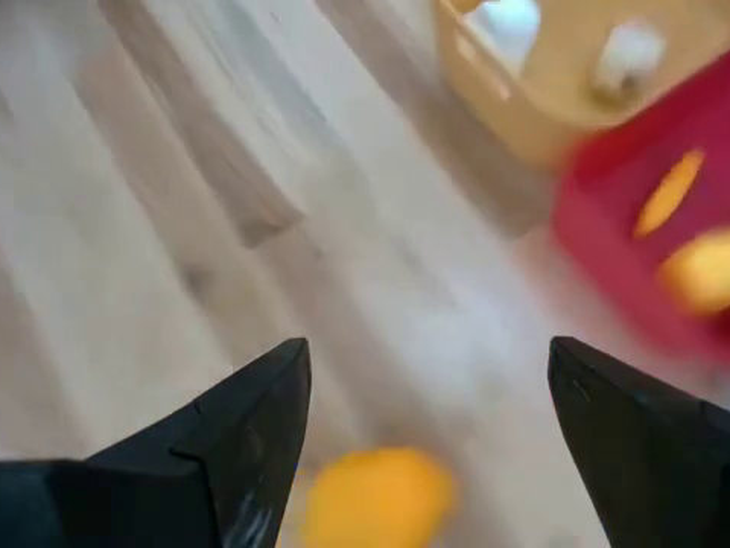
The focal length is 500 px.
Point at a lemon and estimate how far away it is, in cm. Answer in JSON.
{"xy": [377, 503], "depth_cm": 21.8}
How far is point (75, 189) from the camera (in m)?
0.32
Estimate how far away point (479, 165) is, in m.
0.31
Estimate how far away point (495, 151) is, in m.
0.32
